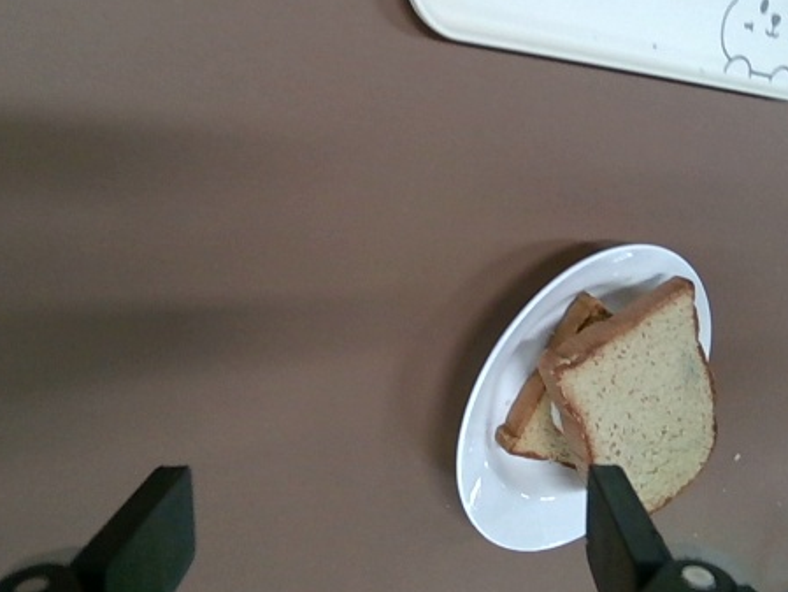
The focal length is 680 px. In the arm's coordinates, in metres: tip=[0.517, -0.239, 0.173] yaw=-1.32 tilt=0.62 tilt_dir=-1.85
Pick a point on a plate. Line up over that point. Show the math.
Plate: pixel (520, 501)
Going straight down, the gripper lands at: (201, 238)
Offset right in the picture ≈ 0.173 m
Offset up in the picture ≈ -0.227 m
Picture right, in the arm's axes = (cos(yaw), sin(yaw)) = (cos(-1.32), sin(-1.32)) = (0.248, -0.969)
Picture up, in the arm's axes = (-sin(yaw), cos(yaw)) = (0.969, 0.248)
Move = offset right × picture right + offset up × picture up = 0.173 × (0.248, -0.969) + (-0.227) × (0.969, 0.248) = (-0.177, -0.224) m
New position = tip + move = (0.517, -0.239) + (-0.177, -0.224) = (0.340, -0.463) m
Distance to move = √((-0.177)² + (-0.224)²) = 0.285 m
Lined up already (within 0.02 m)? 0.285 ≥ 0.02, so no
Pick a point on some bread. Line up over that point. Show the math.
Bread: pixel (629, 383)
Going straight down, the gripper lands at: (201, 238)
Offset right in the picture ≈ 0.222 m
Offset up in the picture ≈ -0.128 m
Picture right, in the arm's axes = (cos(yaw), sin(yaw)) = (cos(-1.32), sin(-1.32)) = (0.248, -0.969)
Picture up, in the arm's axes = (-sin(yaw), cos(yaw)) = (0.969, 0.248)
Move = offset right × picture right + offset up × picture up = 0.222 × (0.248, -0.969) + (-0.128) × (0.969, 0.248) = (-0.069, -0.247) m
New position = tip + move = (0.517, -0.239) + (-0.069, -0.247) = (0.448, -0.486) m
Distance to move = √((-0.069)² + (-0.247)²) = 0.256 m
Lined up already (within 0.02 m)? 0.256 ≥ 0.02, so no
